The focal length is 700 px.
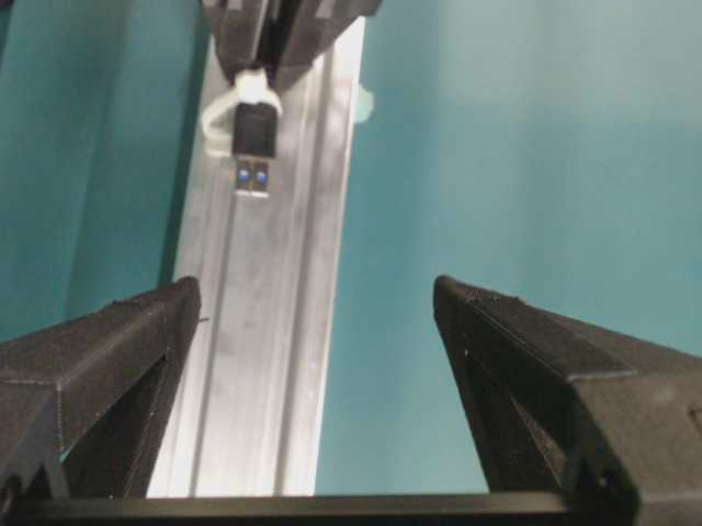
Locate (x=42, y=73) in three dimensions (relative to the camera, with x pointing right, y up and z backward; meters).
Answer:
(-0.122, 0.076, -0.286)

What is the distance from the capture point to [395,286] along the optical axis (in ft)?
0.94

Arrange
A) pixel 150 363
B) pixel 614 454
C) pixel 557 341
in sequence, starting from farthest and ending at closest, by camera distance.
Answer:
pixel 150 363 > pixel 557 341 > pixel 614 454

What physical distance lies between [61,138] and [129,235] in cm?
4.9

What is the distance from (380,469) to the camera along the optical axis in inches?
10.73

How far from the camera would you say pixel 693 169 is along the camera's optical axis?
31.3 cm

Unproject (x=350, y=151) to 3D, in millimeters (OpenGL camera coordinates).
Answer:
(5, 41, -268)

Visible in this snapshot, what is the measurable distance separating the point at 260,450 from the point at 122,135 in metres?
0.14

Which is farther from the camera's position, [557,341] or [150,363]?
[150,363]

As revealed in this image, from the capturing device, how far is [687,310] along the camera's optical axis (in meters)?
0.30

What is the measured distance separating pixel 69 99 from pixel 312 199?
112 mm

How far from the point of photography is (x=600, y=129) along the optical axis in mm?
312

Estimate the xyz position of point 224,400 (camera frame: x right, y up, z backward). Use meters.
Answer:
(-0.040, -0.050, -0.245)

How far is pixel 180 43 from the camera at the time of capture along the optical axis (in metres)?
0.30

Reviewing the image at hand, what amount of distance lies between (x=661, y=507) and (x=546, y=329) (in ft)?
0.13

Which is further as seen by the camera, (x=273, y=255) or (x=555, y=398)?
(x=273, y=255)

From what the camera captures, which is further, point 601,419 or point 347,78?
point 347,78

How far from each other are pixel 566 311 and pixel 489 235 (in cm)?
4.5

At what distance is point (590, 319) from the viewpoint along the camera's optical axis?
0.29m

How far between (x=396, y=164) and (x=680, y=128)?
13.4 cm

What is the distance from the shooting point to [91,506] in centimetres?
7.4

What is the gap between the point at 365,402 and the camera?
27.7 cm

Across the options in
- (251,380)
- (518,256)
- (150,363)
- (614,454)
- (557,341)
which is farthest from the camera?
(518,256)
